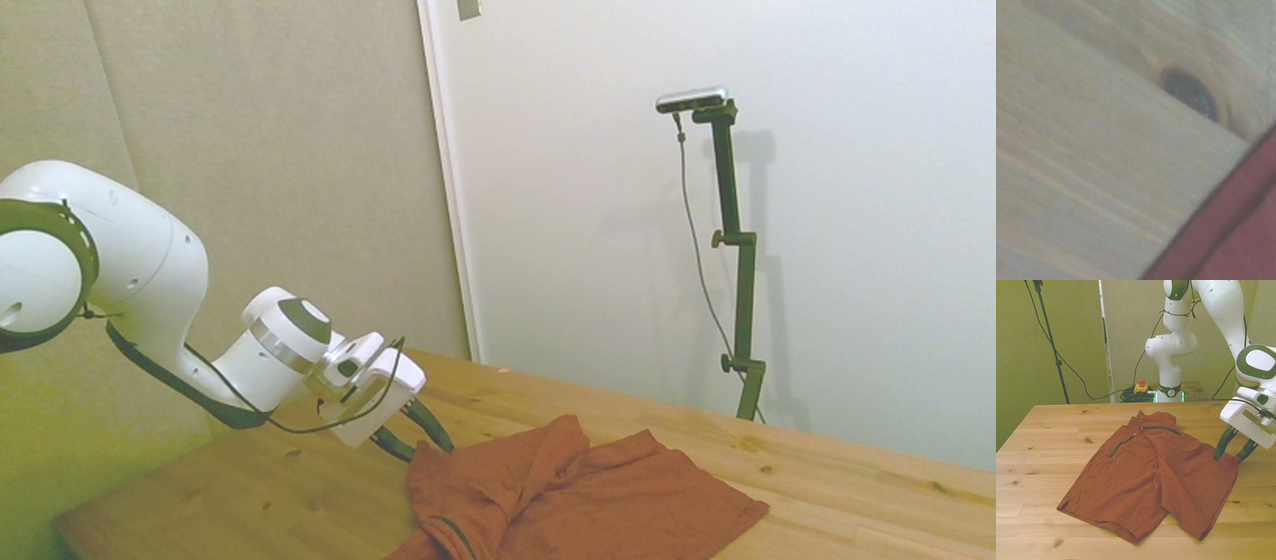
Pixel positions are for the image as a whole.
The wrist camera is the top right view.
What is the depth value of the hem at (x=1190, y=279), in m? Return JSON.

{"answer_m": 0.188}

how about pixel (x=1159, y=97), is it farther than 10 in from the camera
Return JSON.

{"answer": false}

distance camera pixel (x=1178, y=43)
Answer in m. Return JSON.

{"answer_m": 0.211}

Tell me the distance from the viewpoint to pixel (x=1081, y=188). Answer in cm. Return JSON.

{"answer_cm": 17.4}

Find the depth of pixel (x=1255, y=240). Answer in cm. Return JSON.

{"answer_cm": 20.6}

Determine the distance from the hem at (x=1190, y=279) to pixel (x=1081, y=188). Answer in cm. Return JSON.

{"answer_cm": 3.4}

